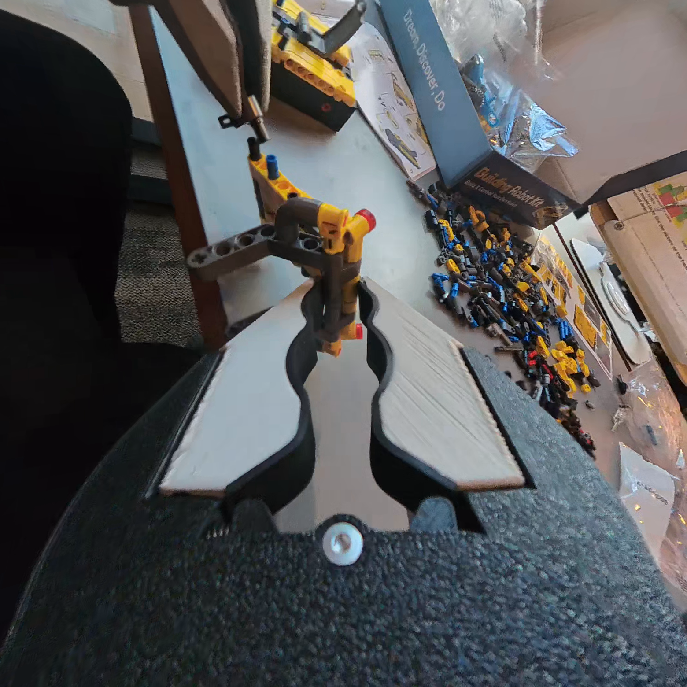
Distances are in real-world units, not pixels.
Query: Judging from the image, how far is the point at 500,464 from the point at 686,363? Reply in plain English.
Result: I'd say 580mm.
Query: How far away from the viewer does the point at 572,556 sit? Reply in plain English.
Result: Its depth is about 57mm.
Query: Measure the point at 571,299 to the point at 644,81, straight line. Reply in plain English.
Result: 323mm or so.
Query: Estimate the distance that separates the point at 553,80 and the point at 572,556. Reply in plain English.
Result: Best guess: 424mm.
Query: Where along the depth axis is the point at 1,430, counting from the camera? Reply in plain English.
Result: 175mm, roughly.
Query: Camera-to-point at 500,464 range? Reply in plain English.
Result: 69mm or so.
